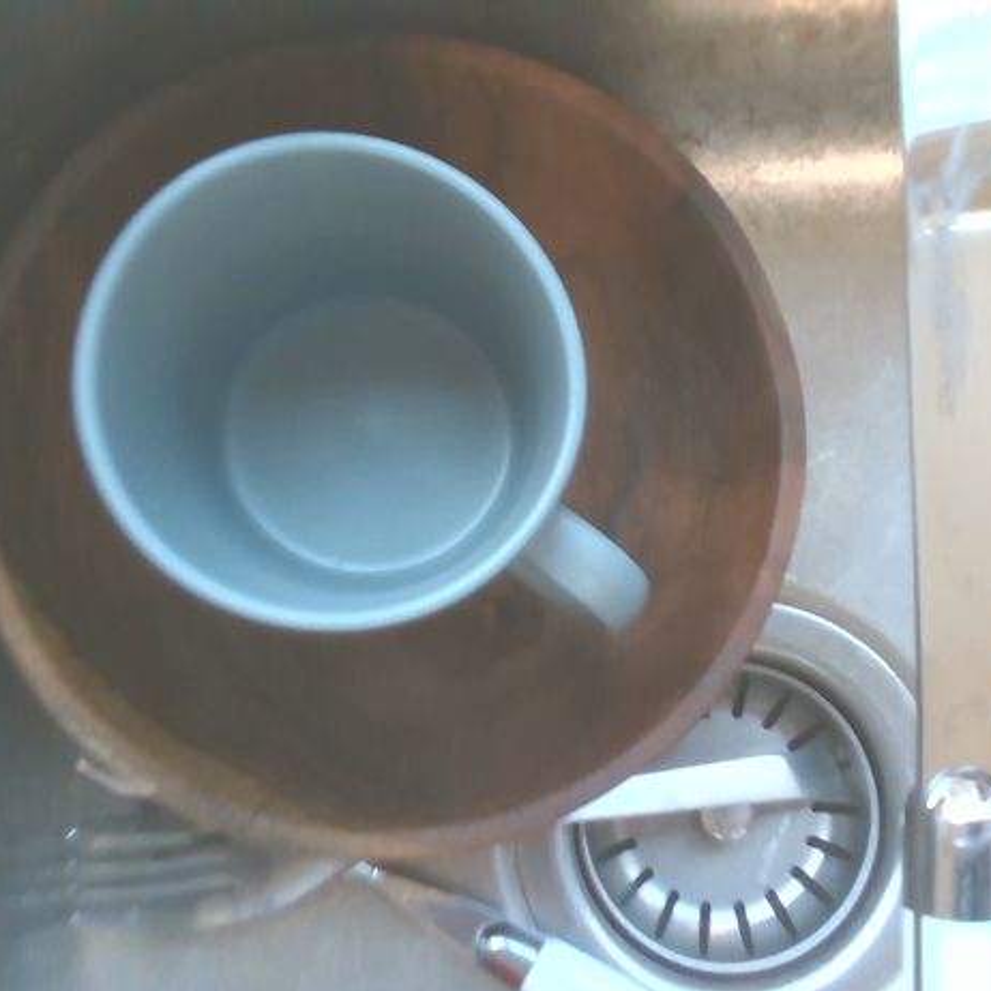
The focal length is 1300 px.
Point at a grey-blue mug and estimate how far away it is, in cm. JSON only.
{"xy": [337, 387], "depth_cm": 29.4}
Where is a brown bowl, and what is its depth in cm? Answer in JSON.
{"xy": [681, 580], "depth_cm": 31.2}
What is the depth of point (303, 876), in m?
0.314
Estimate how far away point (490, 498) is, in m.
0.291
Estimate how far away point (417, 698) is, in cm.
31.0
